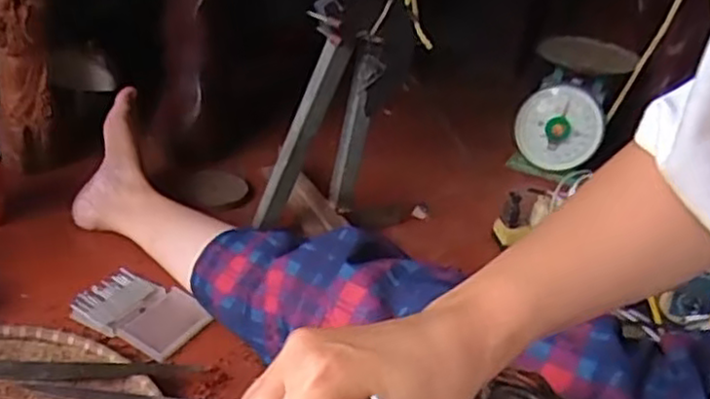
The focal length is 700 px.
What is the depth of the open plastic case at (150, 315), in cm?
78.5
